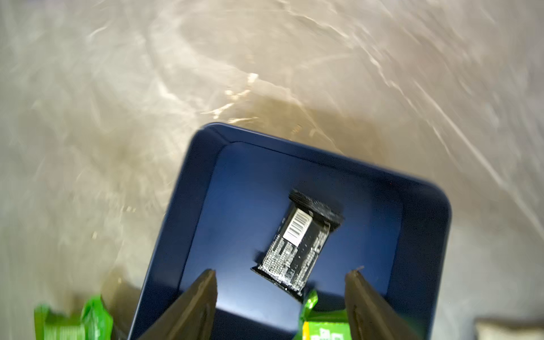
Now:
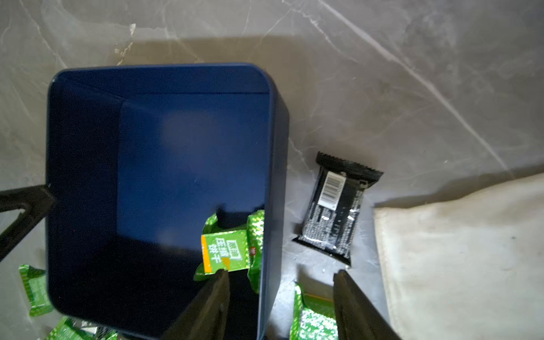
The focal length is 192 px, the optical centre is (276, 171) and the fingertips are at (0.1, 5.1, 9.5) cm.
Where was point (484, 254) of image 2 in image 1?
out of view
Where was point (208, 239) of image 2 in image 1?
[311, 328]
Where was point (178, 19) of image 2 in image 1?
[304, 85]
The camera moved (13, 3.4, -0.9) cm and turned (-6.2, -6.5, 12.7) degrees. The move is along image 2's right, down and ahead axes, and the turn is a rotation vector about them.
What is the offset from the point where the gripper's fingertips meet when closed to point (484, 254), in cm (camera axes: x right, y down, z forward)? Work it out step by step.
In image 1: out of view, so can't triangulate
Depth ~ 14.5 cm
Right of the camera ~ 15.8 cm
Down from the camera ~ 5.9 cm
Offset = (right, down, depth) - fingertips = (15.8, 5.9, 14.5) - (0.1, 5.1, 9.5) = (15.7, 0.8, 5.0) cm
Would the fingertips close on that exact spot? no
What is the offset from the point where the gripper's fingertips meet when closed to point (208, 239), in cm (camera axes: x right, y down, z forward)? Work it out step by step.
In image 1: (311, 328)
Lens distortion: small
With the camera's turn undone = (311, 328) rotated by (6.2, 6.5, -12.7) degrees = (361, 288)
Disparity in x = 361 - 208 = 153 px
Pixels from centre = 361 - 276 = 85 px
Depth = (focal length * move right - pixels from centre * move ahead) / disparity = (192 * 13 - 85 * (-0.9)) / 153 = (2496 - (-76.5)) / 153 = 2572.5 / 153 = 16.8 cm
Right of the camera ~ -6.0 cm
Down from the camera ~ 5.6 cm
Offset = (right, down, depth) - fingertips = (-6.0, 5.6, 16.8) - (0.1, 5.1, 9.5) = (-6.1, 0.5, 7.3) cm
Would the fingertips close on that exact spot? no
